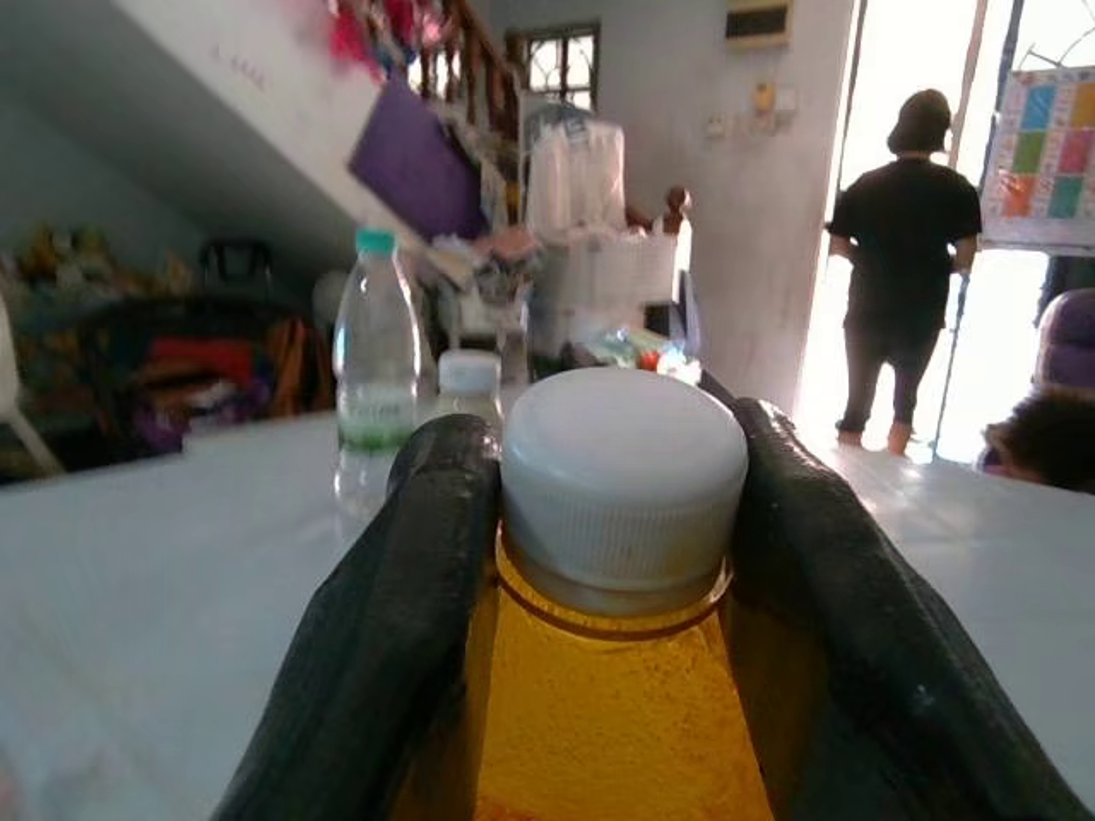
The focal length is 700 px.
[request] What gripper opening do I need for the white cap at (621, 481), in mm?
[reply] around 26 mm
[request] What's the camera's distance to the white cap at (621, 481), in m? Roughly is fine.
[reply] around 0.07 m
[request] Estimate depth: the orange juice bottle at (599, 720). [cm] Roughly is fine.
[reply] around 8 cm
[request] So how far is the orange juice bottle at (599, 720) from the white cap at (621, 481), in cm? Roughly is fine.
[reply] around 3 cm
